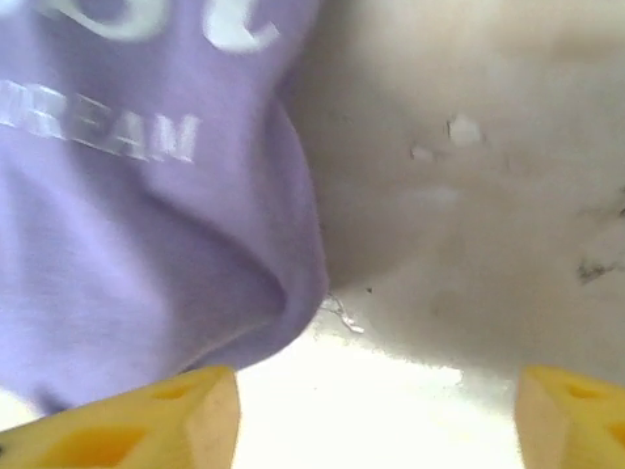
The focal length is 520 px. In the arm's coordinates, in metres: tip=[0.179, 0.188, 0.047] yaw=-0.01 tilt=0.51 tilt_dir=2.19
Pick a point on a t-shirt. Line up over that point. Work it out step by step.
T-shirt: pixel (136, 227)
Going straight down, the gripper lands at: (423, 333)
Gap right in the image ≈ -0.055 m
Gap up in the image ≈ 0.028 m
Image right, in the arm's axes = (cos(yaw), sin(yaw)) = (cos(-0.01), sin(-0.01)) = (1.000, -0.010)
Image up, in the arm's axes = (-sin(yaw), cos(yaw)) = (0.010, 1.000)
Move = gap right × image right + gap up × image up = -0.055 × (1.000, -0.010) + 0.028 × (0.010, 1.000) = (-0.055, 0.029) m
Target = tip + move = (0.179, 0.188) + (-0.055, 0.029) = (0.124, 0.217) m
Length of the move = √((-0.055)² + 0.029²) = 0.062 m
Already lined up (within 0.02 m)? 0.062 ≥ 0.02, so no
